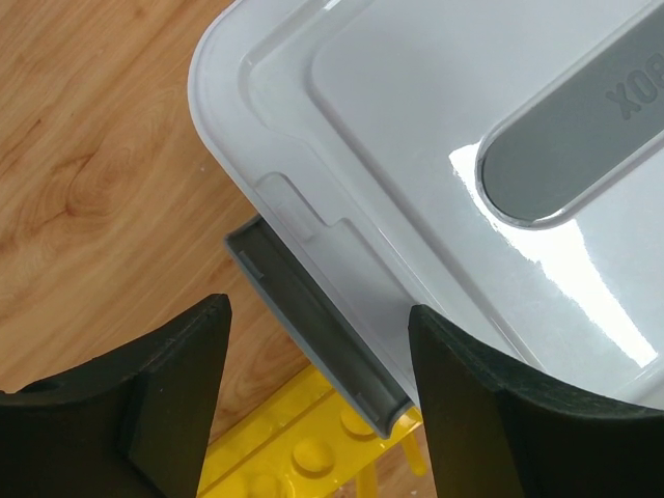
[request] Which is closer to where the photo was taken from, pixel column 421, row 44 or pixel column 190, row 270?
(1) pixel column 421, row 44 (2) pixel column 190, row 270
[reply] (1)
[request] Find the distance between pixel column 416, row 146 and pixel column 503, row 333.
(1) 12.6 cm (2) 3.5 cm (3) 6.7 cm
[reply] (3)
[request] Say how far pixel column 111, row 301 is from pixel column 525, row 30.
(1) 10.8 cm (2) 29.6 cm (3) 17.9 cm
[reply] (2)
[request] what depth is pixel column 503, row 333 at
(1) 8.7 cm (2) 5.2 cm (3) 14.6 cm (4) 3.1 cm
[reply] (3)
[request] How far does the camera sit from pixel column 525, row 30?
(1) 6.4 cm (2) 9.4 cm (3) 4.3 cm (4) 13.9 cm
[reply] (4)
